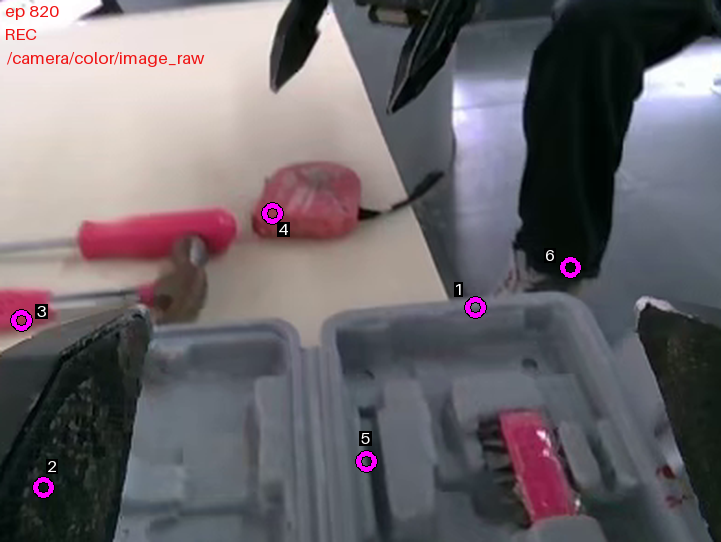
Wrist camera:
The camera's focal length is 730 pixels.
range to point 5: 267 millimetres
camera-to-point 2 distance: 67 millimetres
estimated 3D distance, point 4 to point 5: 171 millimetres
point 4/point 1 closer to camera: point 1
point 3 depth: 352 millimetres
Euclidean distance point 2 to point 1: 267 millimetres
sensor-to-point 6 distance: 1270 millimetres
